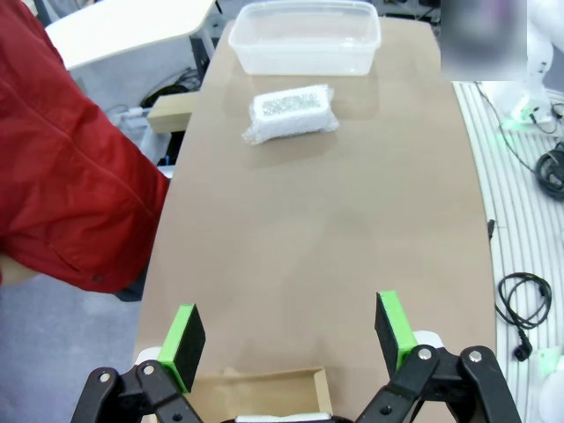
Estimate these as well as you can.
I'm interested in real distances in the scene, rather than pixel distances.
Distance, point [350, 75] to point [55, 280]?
Approx. 193.4 cm
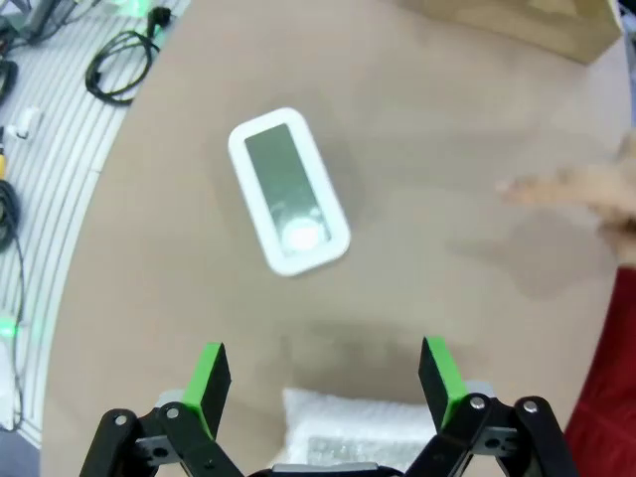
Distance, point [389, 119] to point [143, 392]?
Approx. 37.8 cm
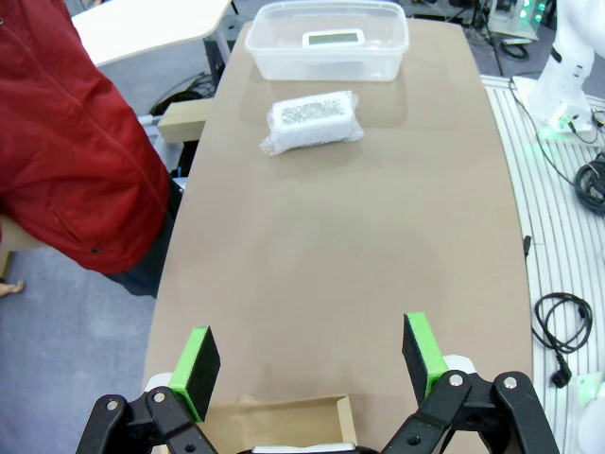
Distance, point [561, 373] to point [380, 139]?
Approx. 57.4 cm
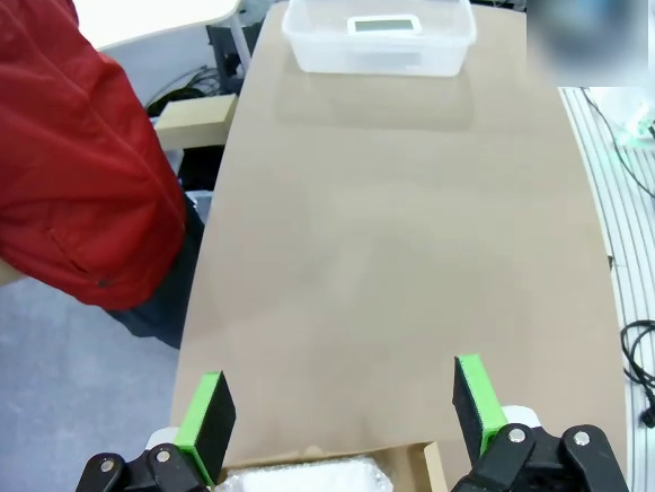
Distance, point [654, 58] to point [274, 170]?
Approx. 79.6 cm
